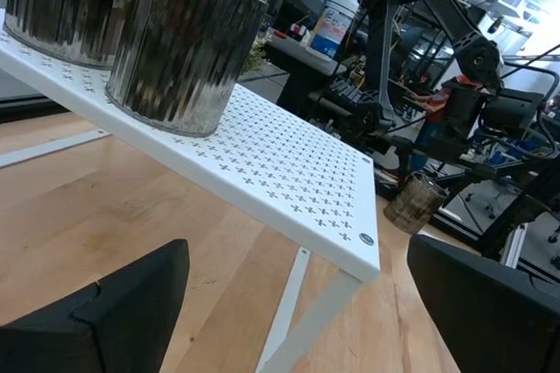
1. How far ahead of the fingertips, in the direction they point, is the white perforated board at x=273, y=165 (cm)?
Approx. 13.0 cm.
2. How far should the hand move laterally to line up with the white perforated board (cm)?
Left 0.5 cm.
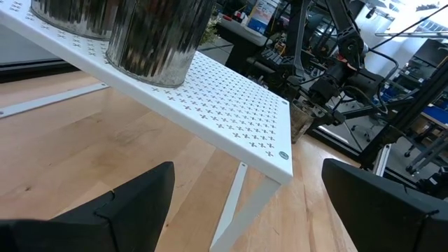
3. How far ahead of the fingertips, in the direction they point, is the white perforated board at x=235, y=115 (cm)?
Approx. 12.5 cm.
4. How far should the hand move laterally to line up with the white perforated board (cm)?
Left 0.1 cm.
